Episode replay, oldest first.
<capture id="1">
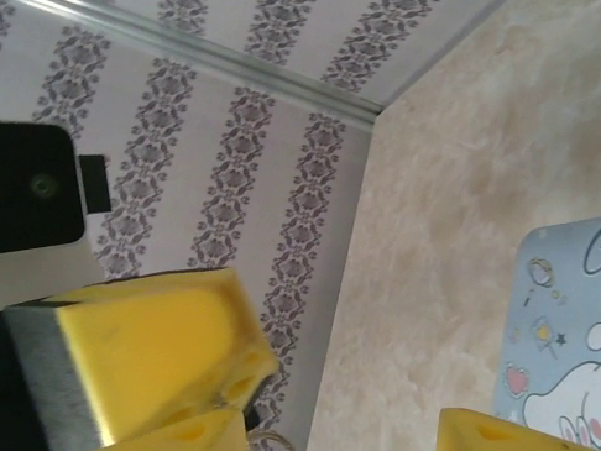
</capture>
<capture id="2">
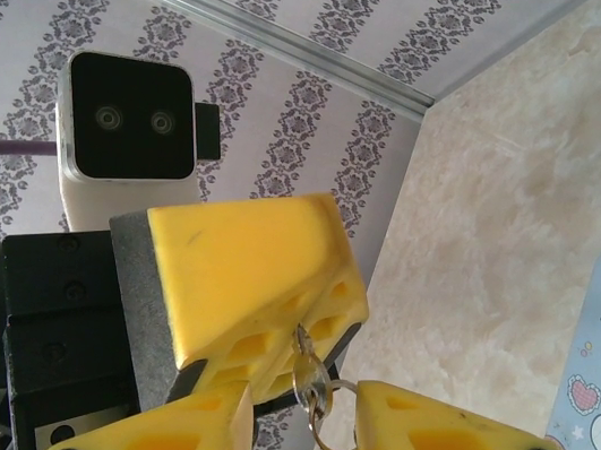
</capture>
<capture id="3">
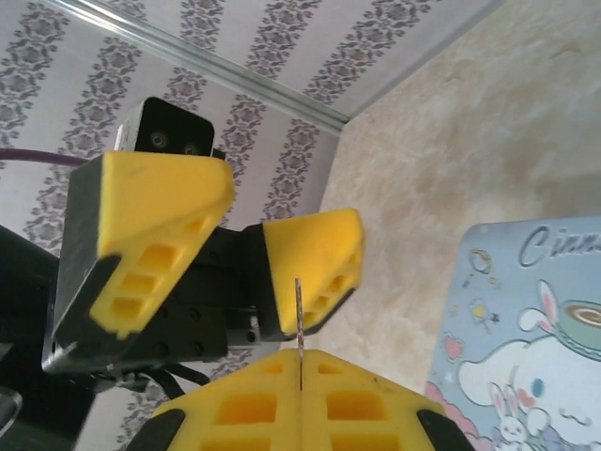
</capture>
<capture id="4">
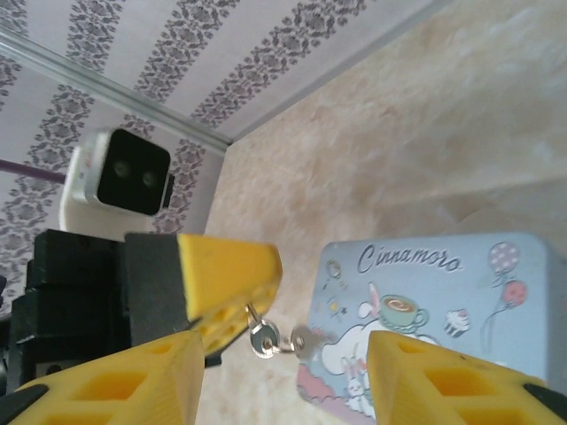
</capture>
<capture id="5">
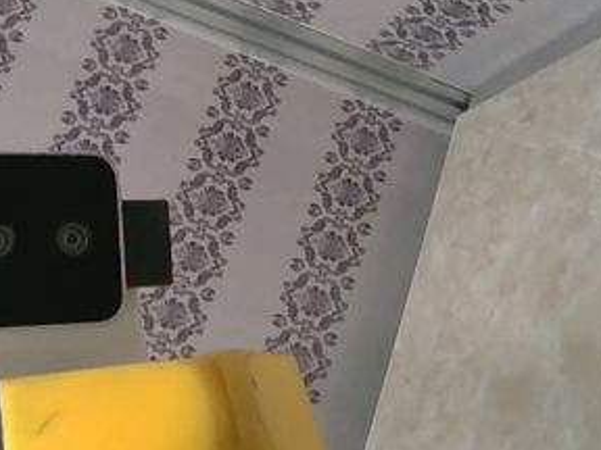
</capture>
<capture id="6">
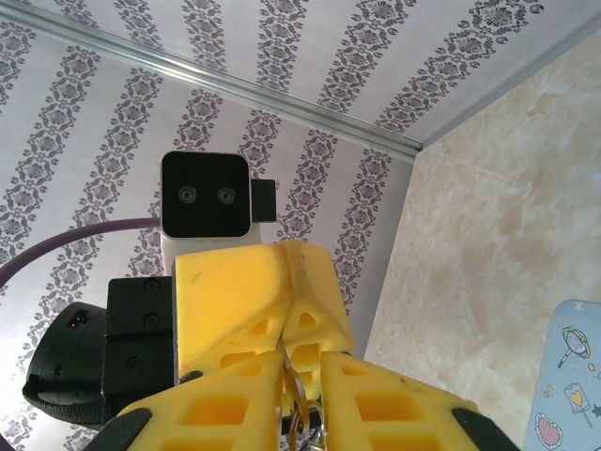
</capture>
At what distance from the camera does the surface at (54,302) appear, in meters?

0.732m

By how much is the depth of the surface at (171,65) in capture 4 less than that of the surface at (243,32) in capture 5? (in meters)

0.175m

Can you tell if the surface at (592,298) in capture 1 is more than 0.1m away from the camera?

yes

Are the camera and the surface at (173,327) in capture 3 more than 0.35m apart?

no

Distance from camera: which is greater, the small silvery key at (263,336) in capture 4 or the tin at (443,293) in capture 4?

the tin

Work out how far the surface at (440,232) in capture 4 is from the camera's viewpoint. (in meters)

0.306m

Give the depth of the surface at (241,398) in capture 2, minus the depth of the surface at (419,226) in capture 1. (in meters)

-0.472m

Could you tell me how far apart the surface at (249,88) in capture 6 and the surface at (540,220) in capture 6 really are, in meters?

0.632m

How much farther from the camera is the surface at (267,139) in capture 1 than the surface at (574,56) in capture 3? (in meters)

0.545m

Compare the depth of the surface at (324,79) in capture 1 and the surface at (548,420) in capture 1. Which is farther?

the surface at (324,79) in capture 1

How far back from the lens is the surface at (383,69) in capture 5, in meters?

0.874m

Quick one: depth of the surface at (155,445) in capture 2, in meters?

0.072m

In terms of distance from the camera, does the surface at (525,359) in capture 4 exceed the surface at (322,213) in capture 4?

no

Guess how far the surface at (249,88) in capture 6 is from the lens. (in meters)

0.803m

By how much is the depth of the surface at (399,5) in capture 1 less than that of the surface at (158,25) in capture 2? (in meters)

0.153m

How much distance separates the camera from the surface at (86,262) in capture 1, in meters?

0.181m

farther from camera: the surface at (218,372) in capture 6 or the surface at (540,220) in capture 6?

the surface at (540,220) in capture 6

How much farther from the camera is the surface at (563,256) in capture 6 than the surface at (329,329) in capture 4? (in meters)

0.062m

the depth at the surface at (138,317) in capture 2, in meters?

0.105m

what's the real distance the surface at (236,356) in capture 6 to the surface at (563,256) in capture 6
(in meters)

0.351m

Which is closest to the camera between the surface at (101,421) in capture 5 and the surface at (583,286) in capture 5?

the surface at (101,421) in capture 5

